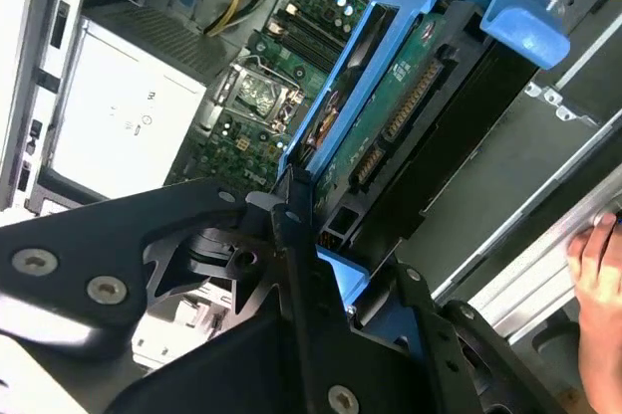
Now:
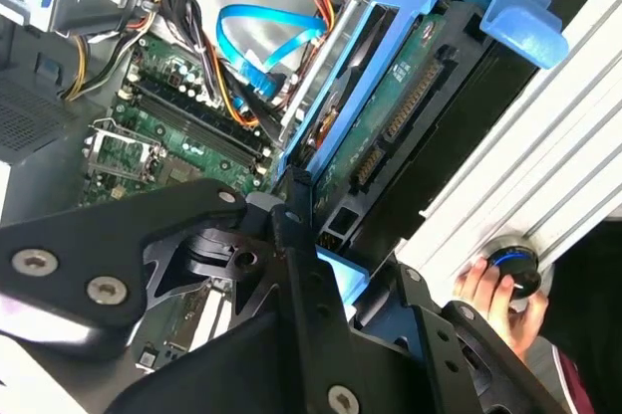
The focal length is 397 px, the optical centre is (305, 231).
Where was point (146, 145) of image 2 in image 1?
[284, 89]
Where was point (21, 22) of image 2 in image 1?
out of view
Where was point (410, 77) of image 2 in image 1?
moved
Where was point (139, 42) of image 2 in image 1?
out of view
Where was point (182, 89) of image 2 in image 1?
[338, 23]
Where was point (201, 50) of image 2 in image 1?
out of view
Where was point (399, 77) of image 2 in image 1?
moved
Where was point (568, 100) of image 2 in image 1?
out of view
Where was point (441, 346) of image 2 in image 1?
on the gripper
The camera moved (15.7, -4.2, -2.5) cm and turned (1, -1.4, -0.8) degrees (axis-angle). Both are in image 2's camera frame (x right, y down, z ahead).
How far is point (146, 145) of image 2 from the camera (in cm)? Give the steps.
Match in image 1: (284, 89)
Lens distortion: small
Corrected for the turn = (284, 89) rotated by (-1, 1.4, 0.8) degrees = (296, 97)
Shift in x = 296 - 146 = 150 px
Pixels from centre = 296 - 305 = -9 px
Depth = (focal length * move right - pixels from centre * move ahead) / shift = (397 * 15.7 - (-9) * (-2.5)) / 150 = (6232.9 - 22.5) / 150 = 6210.4 / 150 = 41.4 cm
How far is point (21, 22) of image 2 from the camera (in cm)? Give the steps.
Match in image 1: out of view, so can't triangulate
Depth ~ 22.5 cm
